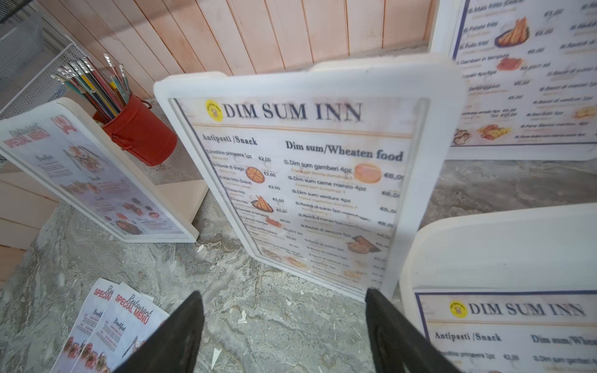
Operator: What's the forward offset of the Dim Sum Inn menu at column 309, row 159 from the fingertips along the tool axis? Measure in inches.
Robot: Around 2.1 in
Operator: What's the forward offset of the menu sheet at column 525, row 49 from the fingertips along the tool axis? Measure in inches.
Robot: Around 5.8 in
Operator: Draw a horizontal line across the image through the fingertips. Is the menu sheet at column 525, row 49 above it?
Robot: Yes
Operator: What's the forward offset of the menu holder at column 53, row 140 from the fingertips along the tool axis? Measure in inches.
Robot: Around 6.0 in
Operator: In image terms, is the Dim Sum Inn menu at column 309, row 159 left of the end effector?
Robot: No
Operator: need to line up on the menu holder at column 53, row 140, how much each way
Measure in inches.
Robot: Left: 9.9 in, up: 1.1 in
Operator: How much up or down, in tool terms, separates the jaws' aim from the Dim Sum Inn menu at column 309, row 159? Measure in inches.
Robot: Up: 1.8 in
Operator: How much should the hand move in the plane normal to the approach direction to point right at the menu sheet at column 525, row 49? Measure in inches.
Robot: Right: 8.0 in, up: 4.1 in
